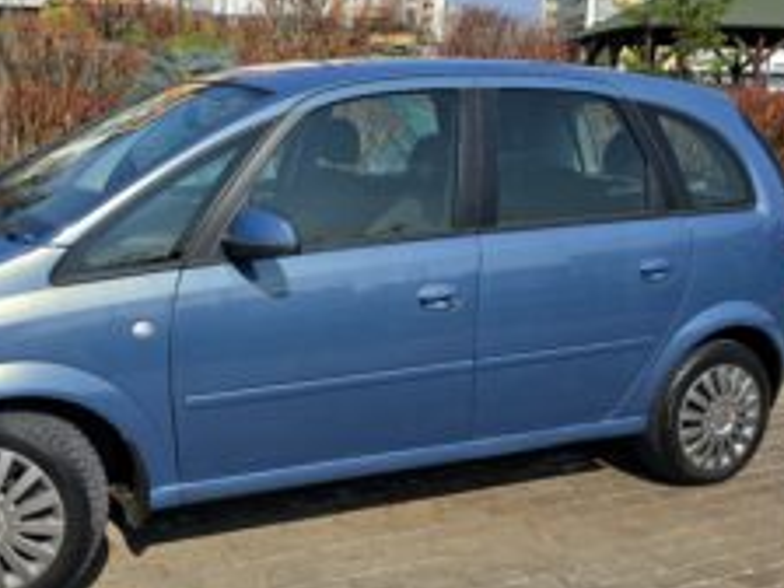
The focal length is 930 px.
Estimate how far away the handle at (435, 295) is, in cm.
296.1
